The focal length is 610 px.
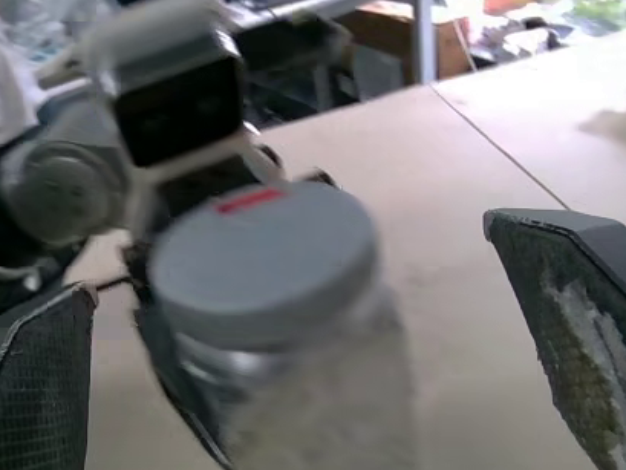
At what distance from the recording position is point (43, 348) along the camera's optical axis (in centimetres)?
7.8

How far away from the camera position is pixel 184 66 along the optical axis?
19.1 centimetres

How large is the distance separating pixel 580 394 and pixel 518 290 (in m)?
0.022

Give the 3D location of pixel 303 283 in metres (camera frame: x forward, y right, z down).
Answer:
(0.111, -0.002, 0.009)

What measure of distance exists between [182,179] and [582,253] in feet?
0.505

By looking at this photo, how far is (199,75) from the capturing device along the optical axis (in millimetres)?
195

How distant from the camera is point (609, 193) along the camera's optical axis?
0.449 meters

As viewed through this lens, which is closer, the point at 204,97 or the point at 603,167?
the point at 204,97

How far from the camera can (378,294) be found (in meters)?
0.123

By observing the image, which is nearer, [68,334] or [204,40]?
[68,334]

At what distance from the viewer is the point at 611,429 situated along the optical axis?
0.247 ft

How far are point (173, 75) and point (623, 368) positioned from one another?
157 mm

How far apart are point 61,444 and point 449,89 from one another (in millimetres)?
652

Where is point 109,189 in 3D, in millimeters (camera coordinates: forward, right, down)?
(293, -102, -23)

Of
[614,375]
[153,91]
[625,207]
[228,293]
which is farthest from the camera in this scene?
[625,207]

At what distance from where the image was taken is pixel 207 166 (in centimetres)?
21.1

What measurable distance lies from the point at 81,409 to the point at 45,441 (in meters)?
0.014

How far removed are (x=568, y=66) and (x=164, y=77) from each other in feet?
1.877

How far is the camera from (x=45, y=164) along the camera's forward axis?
0.284 meters

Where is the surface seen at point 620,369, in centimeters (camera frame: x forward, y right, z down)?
(7.2, 3.5, 1.5)

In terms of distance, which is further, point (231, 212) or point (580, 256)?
point (231, 212)

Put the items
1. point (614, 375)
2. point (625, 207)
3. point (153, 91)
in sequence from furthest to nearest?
point (625, 207) > point (153, 91) > point (614, 375)

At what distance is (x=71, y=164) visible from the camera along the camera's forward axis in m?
0.284
